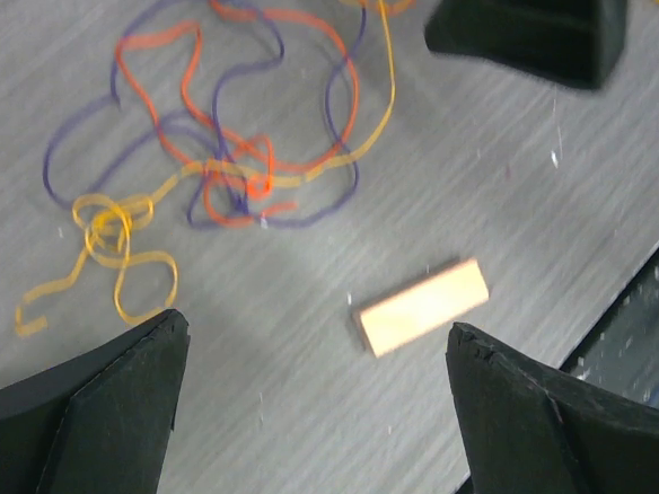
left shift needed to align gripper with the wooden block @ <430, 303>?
no
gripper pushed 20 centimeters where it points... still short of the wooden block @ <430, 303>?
no
